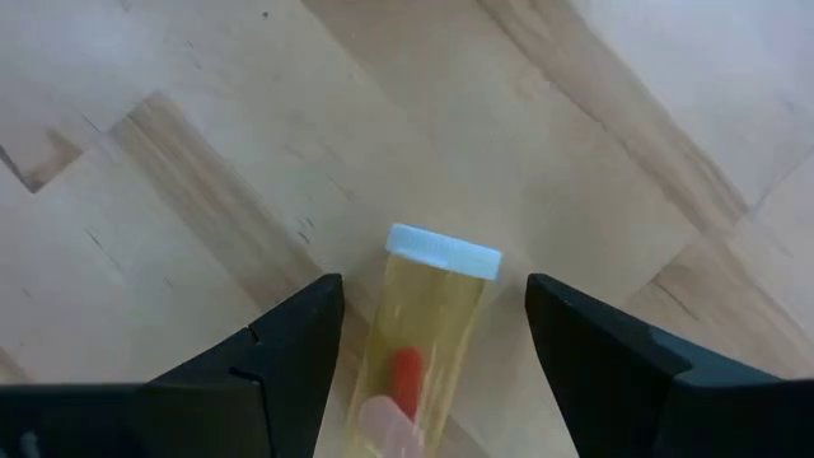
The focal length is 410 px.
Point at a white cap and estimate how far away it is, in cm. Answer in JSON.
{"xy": [444, 249], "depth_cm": 10.0}
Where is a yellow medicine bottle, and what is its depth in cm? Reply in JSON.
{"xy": [431, 323], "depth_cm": 10.3}
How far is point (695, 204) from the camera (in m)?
0.109
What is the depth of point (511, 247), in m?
0.108
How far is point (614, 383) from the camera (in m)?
0.070
